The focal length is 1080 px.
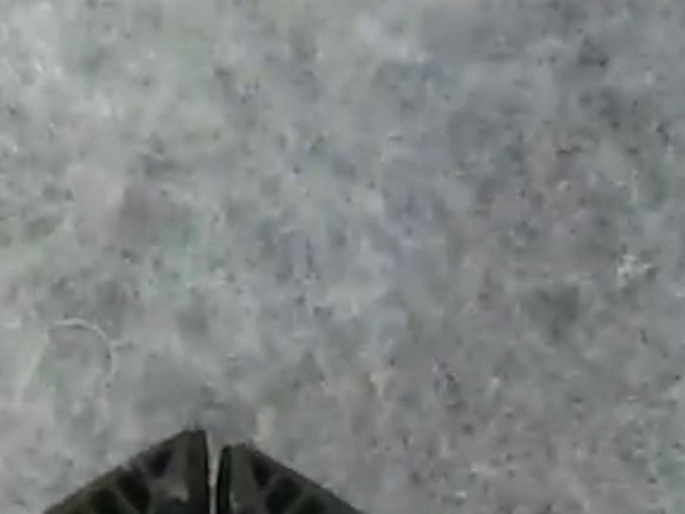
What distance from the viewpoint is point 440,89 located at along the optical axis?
14.5cm

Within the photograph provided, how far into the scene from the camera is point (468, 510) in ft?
0.456

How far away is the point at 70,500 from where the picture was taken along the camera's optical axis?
0.108 m

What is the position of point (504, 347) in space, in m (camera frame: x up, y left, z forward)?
(-0.012, -0.021, 0.142)

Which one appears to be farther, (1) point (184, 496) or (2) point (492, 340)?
(2) point (492, 340)

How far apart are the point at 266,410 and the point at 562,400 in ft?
0.127

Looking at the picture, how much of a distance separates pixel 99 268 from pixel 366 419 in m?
0.039

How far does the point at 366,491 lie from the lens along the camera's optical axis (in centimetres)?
13.7

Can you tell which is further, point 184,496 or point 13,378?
point 13,378

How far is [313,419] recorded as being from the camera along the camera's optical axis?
13.7 centimetres

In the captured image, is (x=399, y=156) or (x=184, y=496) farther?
(x=399, y=156)

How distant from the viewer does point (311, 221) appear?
14.0 centimetres

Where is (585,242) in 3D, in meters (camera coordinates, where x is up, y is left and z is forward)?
(0.002, -0.032, 0.146)

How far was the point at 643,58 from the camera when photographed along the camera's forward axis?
5.93 inches

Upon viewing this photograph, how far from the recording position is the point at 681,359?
0.146 m

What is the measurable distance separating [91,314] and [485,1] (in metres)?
0.067

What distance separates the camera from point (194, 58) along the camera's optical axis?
140 mm

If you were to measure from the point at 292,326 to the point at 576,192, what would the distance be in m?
0.042

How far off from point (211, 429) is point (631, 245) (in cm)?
6.1

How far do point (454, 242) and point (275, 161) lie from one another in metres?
0.026

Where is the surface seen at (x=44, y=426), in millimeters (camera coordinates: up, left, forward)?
(-21, 37, 131)
